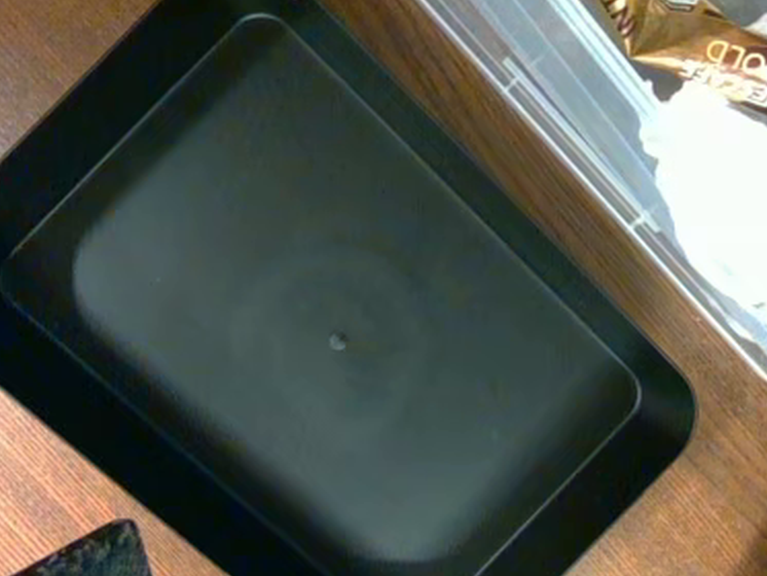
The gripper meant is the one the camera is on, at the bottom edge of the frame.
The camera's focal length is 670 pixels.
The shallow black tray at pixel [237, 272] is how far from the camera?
approx. 0.291 meters
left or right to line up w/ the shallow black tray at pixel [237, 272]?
left
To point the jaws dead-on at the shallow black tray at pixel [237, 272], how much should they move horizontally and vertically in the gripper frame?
left 0.105 meters, then down 0.038 meters
